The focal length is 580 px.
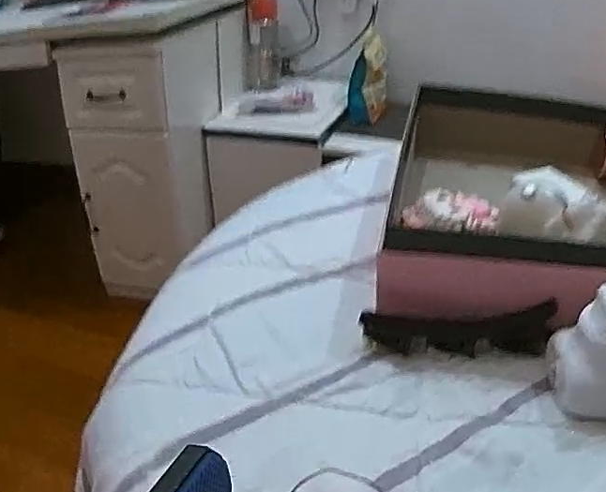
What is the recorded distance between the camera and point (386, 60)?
1502 mm

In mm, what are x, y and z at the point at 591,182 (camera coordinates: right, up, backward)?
(225, 54, -414)

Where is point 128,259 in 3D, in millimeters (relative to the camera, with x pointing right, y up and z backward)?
(-456, -28, -1456)

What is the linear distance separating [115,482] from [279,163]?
1162mm

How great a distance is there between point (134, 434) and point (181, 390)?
0.031 m

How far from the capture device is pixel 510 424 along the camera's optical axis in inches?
8.73

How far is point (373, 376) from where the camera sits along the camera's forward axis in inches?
9.94

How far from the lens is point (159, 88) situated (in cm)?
117.3

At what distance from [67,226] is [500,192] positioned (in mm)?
1769

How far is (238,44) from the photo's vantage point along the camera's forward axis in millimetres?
1442

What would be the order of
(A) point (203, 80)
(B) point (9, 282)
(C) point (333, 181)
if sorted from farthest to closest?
(B) point (9, 282)
(A) point (203, 80)
(C) point (333, 181)

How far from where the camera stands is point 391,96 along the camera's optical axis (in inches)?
61.34

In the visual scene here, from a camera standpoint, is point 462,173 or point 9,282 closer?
point 462,173

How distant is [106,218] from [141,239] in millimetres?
108

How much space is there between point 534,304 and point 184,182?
116.8 centimetres

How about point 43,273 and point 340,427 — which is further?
point 43,273

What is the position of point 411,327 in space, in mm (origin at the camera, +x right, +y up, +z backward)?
(50, -38, -264)

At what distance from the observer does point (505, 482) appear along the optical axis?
0.645 feet

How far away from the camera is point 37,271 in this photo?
5.440 feet

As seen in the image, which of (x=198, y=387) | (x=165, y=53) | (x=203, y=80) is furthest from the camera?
(x=203, y=80)

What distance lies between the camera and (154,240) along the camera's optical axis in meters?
1.398

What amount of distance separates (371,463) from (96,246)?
54.65 inches

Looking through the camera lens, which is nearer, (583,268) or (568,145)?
(583,268)
